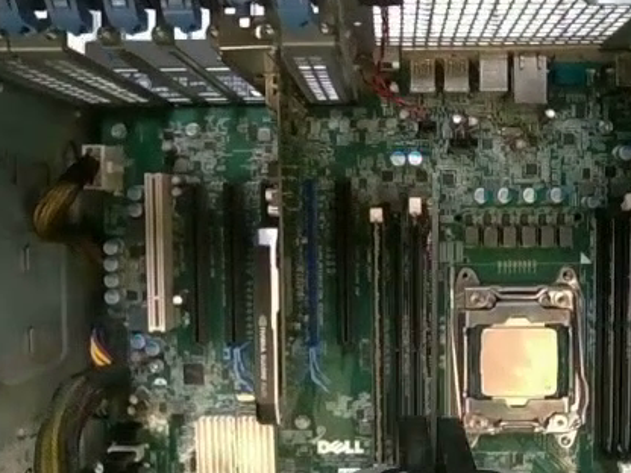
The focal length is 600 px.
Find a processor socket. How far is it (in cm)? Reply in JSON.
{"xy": [519, 335], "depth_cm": 32.8}
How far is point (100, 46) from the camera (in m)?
0.225
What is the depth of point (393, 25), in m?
0.257
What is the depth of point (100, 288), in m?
0.335
